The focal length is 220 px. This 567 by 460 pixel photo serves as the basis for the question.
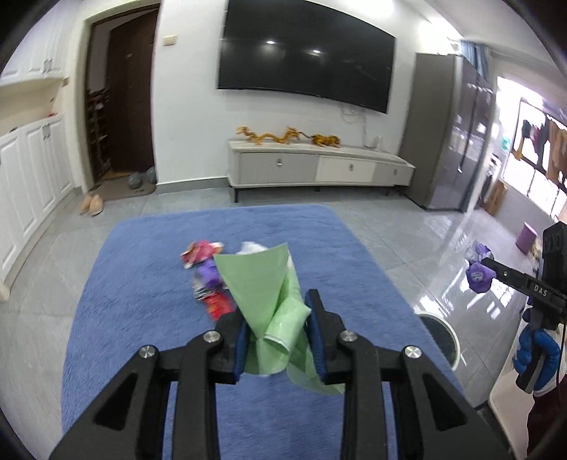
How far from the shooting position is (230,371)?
6.5cm

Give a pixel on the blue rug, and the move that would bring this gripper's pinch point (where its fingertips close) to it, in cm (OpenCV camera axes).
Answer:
(142, 283), offset (-23.9, 4.3, 18.6)

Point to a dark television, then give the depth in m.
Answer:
[305,57], 1.197 m

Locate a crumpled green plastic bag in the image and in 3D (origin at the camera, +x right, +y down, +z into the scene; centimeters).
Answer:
[269,301], at (-0.5, 3.0, 10.1)

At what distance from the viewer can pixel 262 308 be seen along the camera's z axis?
0.097 metres

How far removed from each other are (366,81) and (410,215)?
128.3 centimetres

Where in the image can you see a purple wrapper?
(478, 274)

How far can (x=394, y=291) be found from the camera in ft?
1.178

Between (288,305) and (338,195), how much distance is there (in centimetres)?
188.9

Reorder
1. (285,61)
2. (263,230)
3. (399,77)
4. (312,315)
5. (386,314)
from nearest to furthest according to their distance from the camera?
(312,315) < (386,314) < (263,230) < (285,61) < (399,77)

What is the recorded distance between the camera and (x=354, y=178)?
69.25 inches

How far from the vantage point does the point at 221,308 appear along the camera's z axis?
0.961 feet

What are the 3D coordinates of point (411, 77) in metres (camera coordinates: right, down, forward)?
(1.390, -1.718, 1.520)

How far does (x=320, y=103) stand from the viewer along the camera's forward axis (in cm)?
153.5

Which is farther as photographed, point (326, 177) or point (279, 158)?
point (326, 177)

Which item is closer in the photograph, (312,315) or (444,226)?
(312,315)

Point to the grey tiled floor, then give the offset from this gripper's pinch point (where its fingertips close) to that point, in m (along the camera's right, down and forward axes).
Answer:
(408, 241), offset (0.924, -0.019, 1.259)

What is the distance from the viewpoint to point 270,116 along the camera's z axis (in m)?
1.496

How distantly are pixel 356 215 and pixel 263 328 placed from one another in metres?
1.628

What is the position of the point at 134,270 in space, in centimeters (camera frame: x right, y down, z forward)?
(-27.0, 5.9, 33.6)

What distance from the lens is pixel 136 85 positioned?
1.466 metres

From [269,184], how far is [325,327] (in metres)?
1.526

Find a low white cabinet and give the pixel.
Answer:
(319, 170)
